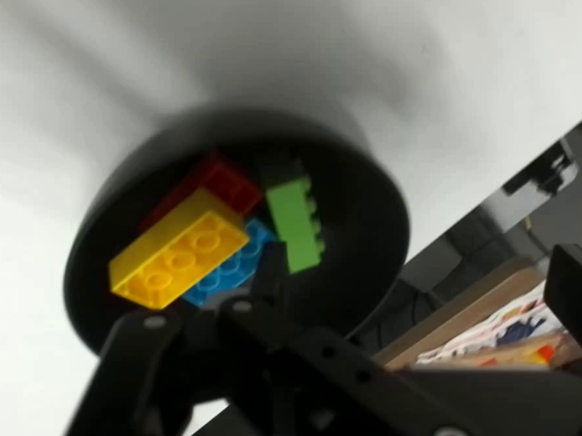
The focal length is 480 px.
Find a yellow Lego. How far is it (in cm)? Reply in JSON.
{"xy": [193, 239], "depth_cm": 22.2}
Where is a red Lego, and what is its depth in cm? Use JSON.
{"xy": [216, 176], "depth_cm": 23.7}
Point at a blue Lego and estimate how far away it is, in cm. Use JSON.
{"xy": [231, 274], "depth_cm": 27.5}
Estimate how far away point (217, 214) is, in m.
0.218
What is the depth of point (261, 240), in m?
0.264
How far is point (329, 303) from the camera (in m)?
0.304
